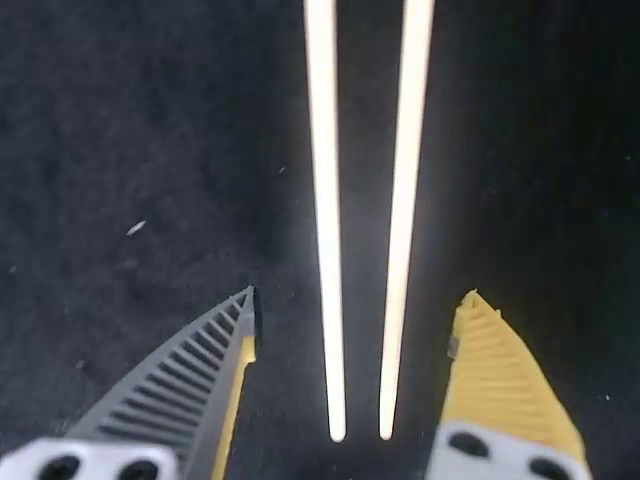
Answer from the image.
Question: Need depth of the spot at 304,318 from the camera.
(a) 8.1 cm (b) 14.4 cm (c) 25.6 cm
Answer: b

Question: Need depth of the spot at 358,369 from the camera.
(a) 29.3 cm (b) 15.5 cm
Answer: b

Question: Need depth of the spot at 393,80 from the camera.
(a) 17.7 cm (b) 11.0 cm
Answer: b

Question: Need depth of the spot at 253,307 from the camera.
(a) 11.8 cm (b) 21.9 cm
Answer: a

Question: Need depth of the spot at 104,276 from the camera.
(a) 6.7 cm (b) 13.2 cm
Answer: b

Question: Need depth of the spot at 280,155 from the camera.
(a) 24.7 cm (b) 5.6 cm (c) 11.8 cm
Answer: c

